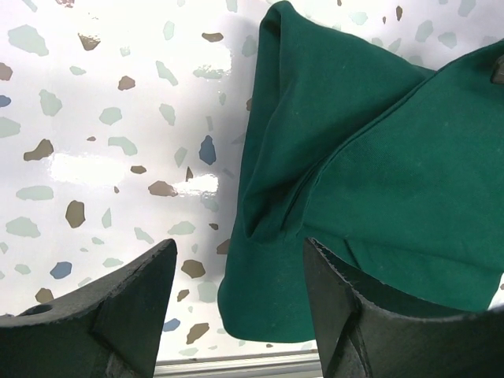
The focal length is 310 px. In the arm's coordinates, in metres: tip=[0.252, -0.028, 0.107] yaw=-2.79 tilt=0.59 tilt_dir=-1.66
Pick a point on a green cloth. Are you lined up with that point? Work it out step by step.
Green cloth: at (373, 153)
Spot straight below the gripper: (210, 186)
Error right in the picture ≈ 0.081 m
Error up in the picture ≈ 0.036 m
Picture right, in the arm's axes = (cos(yaw), sin(yaw)) = (cos(-2.79), sin(-2.79)) = (-0.939, -0.344)
Picture up, in the arm's axes = (-sin(yaw), cos(yaw)) = (0.344, -0.939)
Move = error right × picture right + error up × picture up = 0.081 × (-0.939, -0.344) + 0.036 × (0.344, -0.939) = (-0.064, -0.062) m
Goal = tip + move = (0.252, -0.028) + (-0.064, -0.062) = (0.188, -0.090) m
Distance to move = √((-0.064)² + (-0.062)²) = 0.089 m
Lined up (within 0.02 m)? 0.089 ≥ 0.02, so no
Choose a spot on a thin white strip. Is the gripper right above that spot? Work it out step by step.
Thin white strip: at (282, 365)
Spot straight below the gripper: (210, 186)
Error right in the picture ≈ 0.068 m
Error up in the picture ≈ -0.206 m
Picture right, in the arm's axes = (cos(yaw), sin(yaw)) = (cos(-2.79), sin(-2.79)) = (-0.939, -0.344)
Picture up, in the arm's axes = (-sin(yaw), cos(yaw)) = (0.344, -0.939)
Move = error right × picture right + error up × picture up = 0.068 × (-0.939, -0.344) + (-0.206) × (0.344, -0.939) = (-0.135, 0.170) m
Goal = tip + move = (0.252, -0.028) + (-0.135, 0.170) = (0.117, 0.142) m
Distance to move = √((-0.135)² + 0.170²) = 0.217 m
Lined up (within 0.02 m)? 0.217 ≥ 0.02, so no
